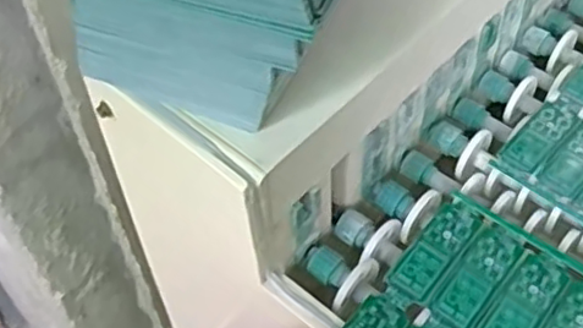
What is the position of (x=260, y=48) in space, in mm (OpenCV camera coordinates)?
(-14, -55, 340)

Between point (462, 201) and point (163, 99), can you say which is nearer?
point (163, 99)

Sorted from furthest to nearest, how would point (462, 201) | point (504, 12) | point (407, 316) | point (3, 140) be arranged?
point (3, 140) → point (504, 12) → point (462, 201) → point (407, 316)

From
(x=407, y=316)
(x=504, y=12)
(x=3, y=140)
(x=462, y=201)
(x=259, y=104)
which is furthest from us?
(x=3, y=140)

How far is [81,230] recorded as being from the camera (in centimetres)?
100.1

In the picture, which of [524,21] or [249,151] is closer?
[249,151]

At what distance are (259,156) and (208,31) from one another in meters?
0.084

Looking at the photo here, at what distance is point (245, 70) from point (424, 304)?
0.182 metres

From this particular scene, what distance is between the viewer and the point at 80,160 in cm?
90.9

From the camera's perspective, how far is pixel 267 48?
338 mm

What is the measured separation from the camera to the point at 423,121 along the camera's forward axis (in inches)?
21.12

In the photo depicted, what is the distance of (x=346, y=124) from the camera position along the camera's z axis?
1.427 ft

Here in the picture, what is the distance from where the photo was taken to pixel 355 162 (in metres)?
0.477

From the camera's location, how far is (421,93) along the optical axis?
50.0 cm

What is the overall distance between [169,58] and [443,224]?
0.206m

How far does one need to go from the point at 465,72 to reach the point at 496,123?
0.153ft

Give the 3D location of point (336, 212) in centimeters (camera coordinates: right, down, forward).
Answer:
(3.2, 3.2, 50.5)

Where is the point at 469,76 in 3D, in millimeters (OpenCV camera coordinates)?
(140, -69, 557)

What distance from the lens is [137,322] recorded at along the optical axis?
4.007ft

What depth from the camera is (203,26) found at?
340mm

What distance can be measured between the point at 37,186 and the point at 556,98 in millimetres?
615

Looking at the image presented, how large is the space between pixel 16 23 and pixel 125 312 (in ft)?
2.013

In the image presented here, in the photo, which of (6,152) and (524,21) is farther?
(6,152)
